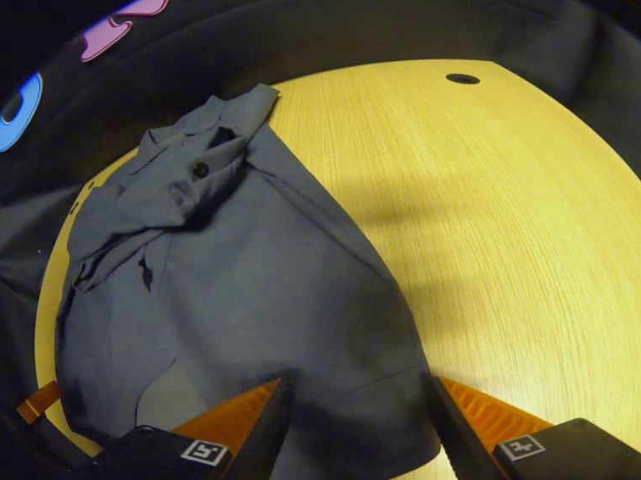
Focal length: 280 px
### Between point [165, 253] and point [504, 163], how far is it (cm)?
35.2 centimeters

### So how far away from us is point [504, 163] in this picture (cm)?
20.4 centimeters

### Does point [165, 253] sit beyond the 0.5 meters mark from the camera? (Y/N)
N

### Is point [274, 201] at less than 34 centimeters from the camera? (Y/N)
Y

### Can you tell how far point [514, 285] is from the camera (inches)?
5.7 inches

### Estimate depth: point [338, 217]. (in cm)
21.1 centimeters

